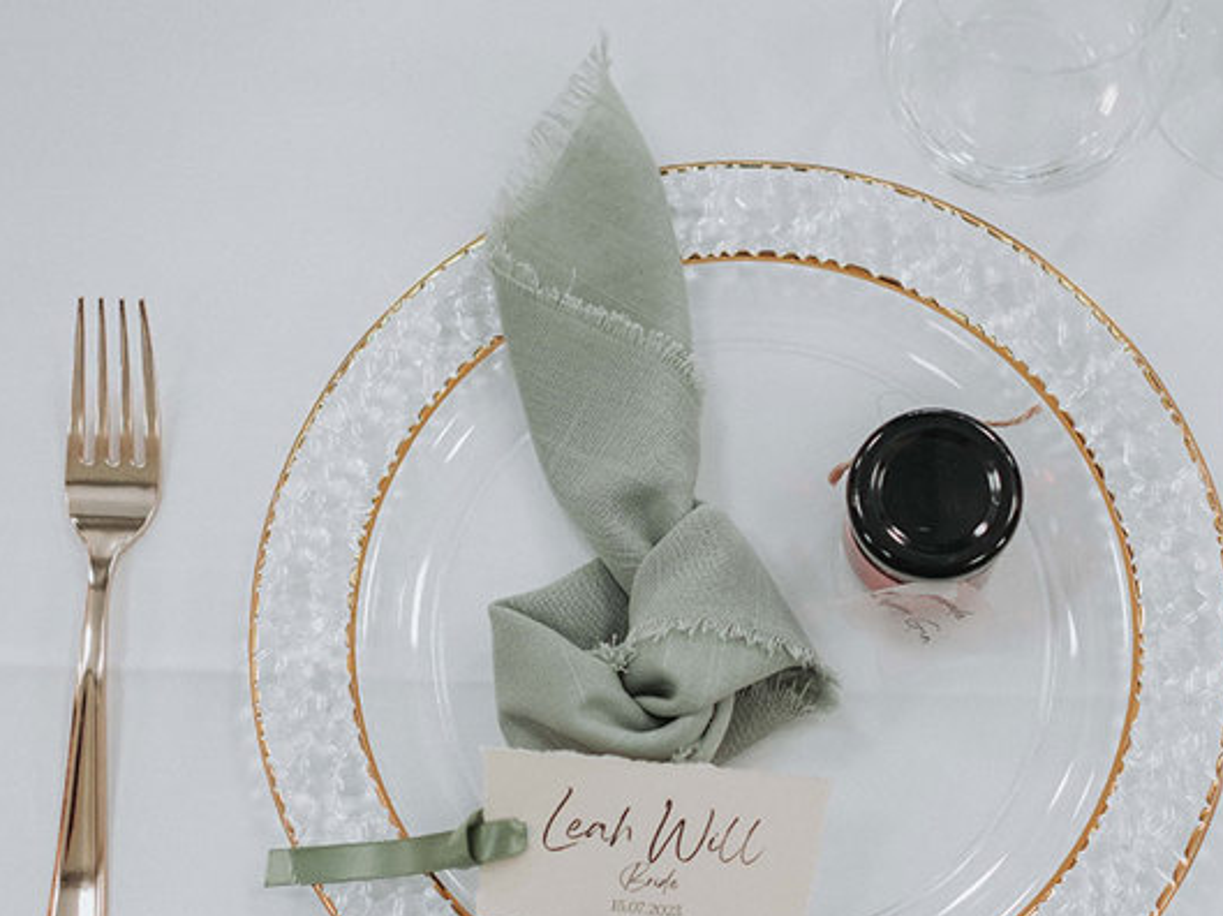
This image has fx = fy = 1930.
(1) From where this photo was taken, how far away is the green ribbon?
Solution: 498 mm
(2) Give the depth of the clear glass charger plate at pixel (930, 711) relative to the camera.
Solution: 527 mm
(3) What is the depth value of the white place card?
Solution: 490 mm
